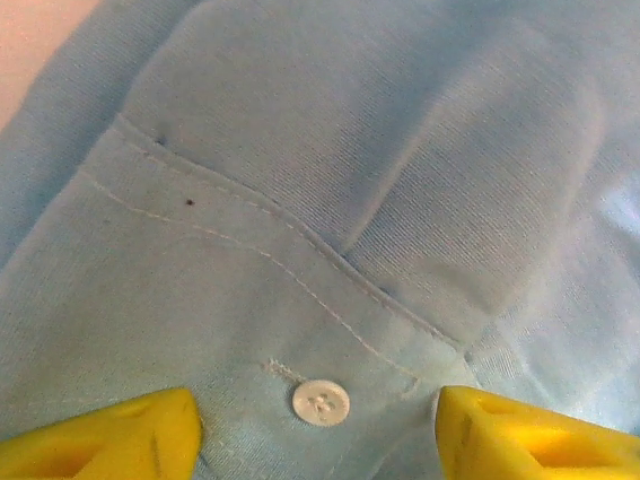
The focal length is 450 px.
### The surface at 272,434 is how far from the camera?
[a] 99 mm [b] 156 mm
a

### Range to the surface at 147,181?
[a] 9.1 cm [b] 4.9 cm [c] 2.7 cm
a

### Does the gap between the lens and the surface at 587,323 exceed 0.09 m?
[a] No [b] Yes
b

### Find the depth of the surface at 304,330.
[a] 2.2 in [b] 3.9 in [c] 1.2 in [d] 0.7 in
b

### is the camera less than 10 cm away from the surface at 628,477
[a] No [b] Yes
b

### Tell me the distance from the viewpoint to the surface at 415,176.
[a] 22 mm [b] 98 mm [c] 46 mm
b

